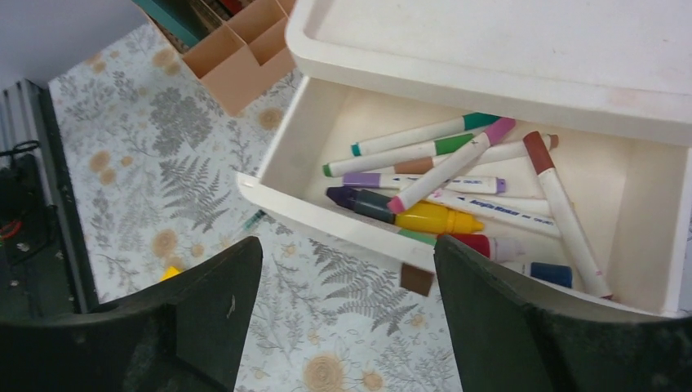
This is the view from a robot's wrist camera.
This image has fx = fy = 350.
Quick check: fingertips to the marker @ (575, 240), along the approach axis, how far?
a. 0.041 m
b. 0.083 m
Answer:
a
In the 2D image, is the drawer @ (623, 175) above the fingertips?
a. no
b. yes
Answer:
b
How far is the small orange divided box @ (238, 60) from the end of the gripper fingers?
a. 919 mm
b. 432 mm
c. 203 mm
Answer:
b
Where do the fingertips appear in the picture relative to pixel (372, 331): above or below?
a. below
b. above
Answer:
b
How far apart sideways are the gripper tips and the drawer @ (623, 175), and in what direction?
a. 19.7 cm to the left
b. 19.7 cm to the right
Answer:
b
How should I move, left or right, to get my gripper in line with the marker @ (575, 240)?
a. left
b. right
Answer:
b
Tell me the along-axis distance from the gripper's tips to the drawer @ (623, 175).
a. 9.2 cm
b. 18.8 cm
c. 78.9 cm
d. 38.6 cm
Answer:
a
